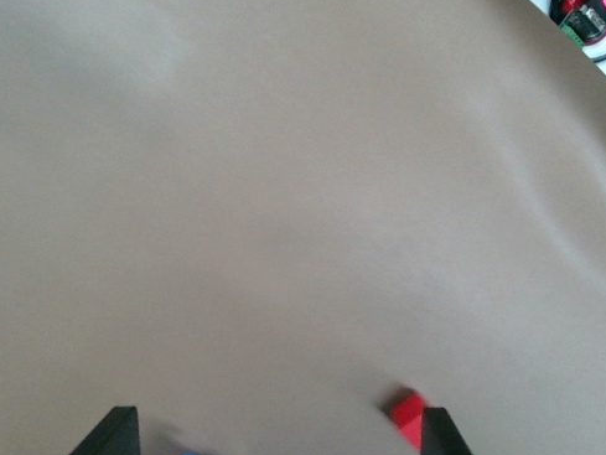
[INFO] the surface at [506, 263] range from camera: 0.473 metres.
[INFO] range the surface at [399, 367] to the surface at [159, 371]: 0.238 metres.
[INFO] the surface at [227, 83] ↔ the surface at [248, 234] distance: 0.133 metres.
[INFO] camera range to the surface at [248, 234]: 0.445 metres.
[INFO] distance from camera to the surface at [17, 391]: 0.443 metres.
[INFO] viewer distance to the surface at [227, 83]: 0.422 metres.
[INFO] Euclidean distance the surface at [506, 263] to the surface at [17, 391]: 0.486 metres.
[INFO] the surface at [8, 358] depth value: 0.438 metres.
